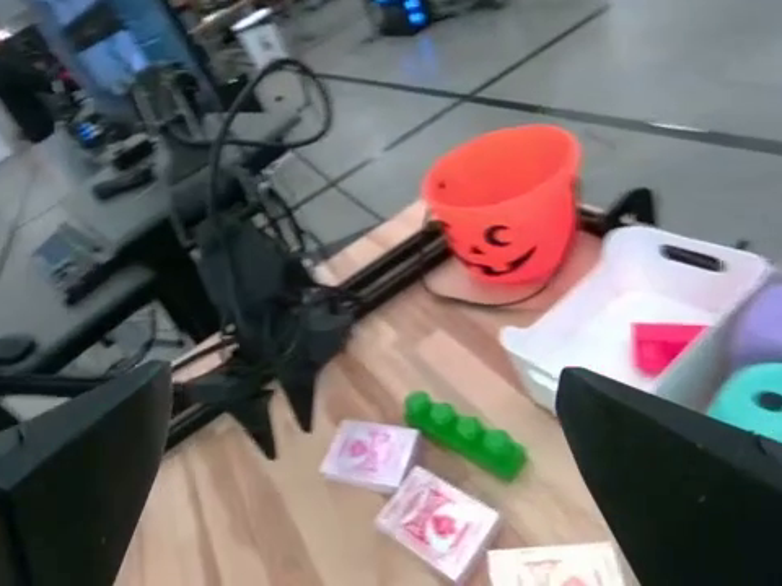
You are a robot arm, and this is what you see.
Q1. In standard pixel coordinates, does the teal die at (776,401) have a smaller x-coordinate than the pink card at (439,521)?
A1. no

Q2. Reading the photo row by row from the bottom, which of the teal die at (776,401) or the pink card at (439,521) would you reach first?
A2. the pink card

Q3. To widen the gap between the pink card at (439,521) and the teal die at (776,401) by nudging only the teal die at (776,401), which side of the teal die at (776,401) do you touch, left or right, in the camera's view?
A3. left

